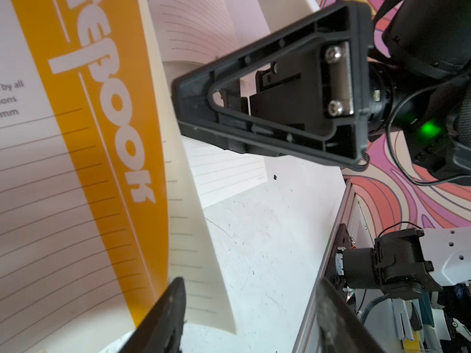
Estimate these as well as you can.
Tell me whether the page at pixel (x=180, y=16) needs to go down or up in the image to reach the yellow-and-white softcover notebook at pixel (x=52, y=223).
down
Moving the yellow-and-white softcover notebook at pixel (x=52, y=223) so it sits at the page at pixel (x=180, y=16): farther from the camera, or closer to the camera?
farther
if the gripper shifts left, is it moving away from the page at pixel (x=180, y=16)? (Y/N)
N
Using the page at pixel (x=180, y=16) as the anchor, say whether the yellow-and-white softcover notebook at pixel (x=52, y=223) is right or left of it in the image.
left
